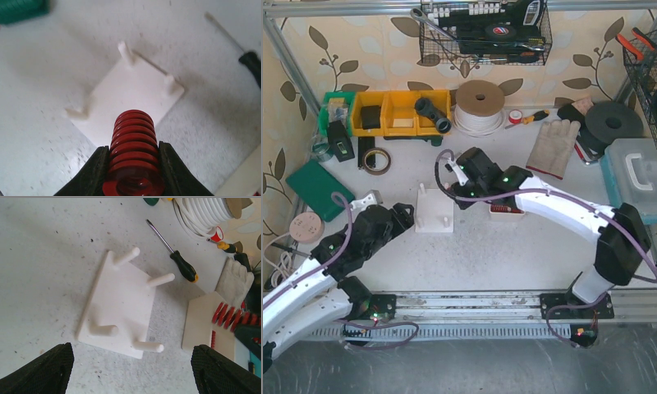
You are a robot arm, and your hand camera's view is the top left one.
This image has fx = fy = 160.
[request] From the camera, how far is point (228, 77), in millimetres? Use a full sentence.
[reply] Looking through the camera, point (228, 77) is about 249 millimetres away.
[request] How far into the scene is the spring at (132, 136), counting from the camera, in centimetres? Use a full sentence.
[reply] Measured from the camera, the spring at (132, 136) is 9 centimetres away.
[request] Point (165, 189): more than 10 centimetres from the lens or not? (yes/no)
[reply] No
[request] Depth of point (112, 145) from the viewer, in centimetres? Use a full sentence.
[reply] From where the picture was taken, point (112, 145) is about 9 centimetres away.
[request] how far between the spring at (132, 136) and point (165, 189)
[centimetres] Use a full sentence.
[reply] The real-world distance between the spring at (132, 136) and point (165, 189) is approximately 3 centimetres.
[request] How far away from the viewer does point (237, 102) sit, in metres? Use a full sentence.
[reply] The camera sees point (237, 102) at a depth of 0.24 metres.
